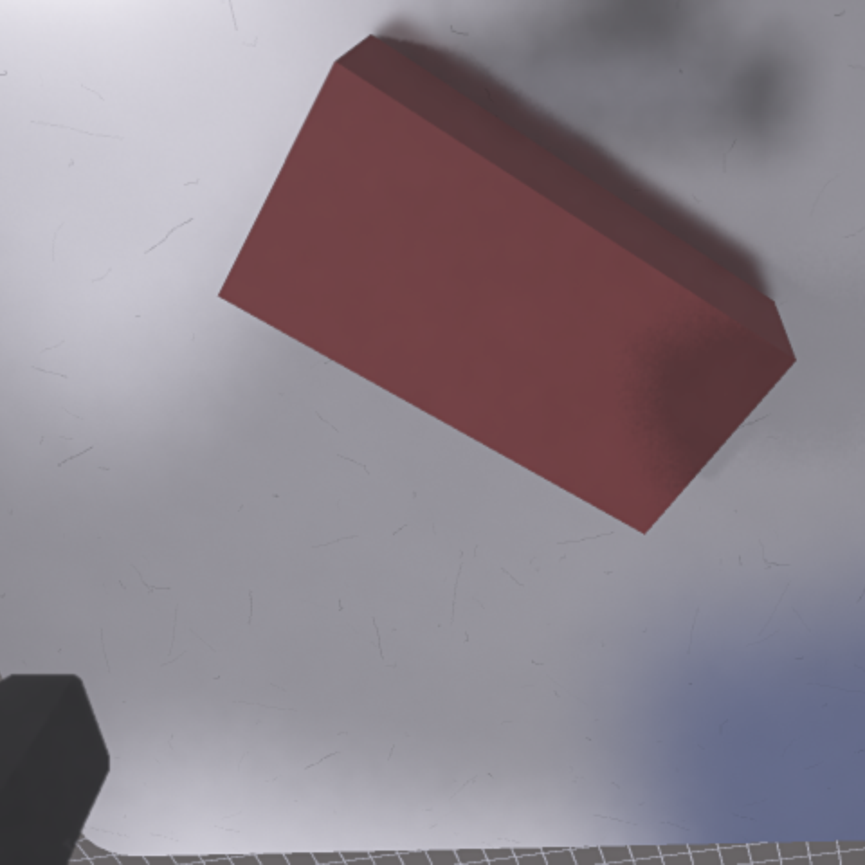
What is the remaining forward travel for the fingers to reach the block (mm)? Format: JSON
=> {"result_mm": 110}
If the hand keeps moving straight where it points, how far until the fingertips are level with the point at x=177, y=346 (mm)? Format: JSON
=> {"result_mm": 144}
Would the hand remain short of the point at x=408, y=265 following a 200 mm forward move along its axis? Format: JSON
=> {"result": false}
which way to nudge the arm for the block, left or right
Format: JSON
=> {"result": "left"}
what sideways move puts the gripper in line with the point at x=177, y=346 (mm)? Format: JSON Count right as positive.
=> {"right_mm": -96}
